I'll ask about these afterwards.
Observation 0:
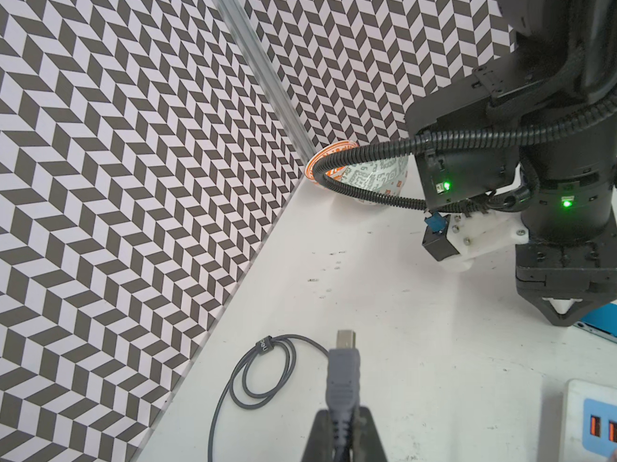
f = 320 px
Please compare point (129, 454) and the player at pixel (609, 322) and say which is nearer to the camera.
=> player at pixel (609, 322)
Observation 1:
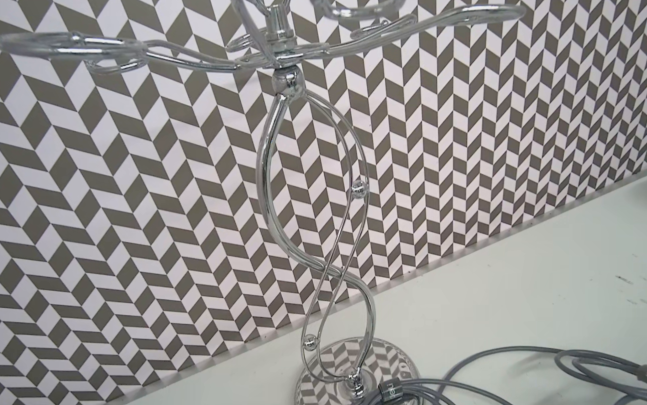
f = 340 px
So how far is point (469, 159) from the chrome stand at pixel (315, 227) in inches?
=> 9.7
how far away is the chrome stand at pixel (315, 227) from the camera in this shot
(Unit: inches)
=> 17.9
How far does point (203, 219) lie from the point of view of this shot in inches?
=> 15.8
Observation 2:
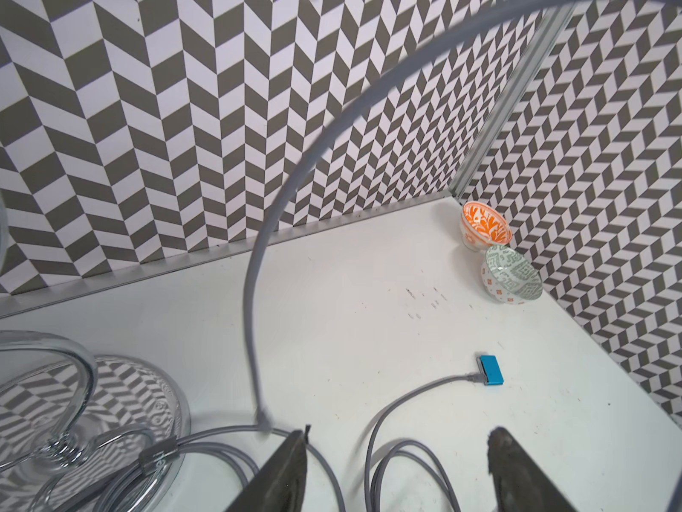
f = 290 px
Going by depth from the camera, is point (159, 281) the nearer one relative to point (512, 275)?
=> Yep.
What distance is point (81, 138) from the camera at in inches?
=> 10.7
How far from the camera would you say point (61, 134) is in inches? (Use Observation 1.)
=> 13.1
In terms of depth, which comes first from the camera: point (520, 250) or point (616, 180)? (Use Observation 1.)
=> point (520, 250)
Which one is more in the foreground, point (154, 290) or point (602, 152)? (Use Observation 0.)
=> point (602, 152)
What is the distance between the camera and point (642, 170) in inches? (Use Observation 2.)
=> 17.4
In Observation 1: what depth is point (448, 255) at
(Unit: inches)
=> 21.9
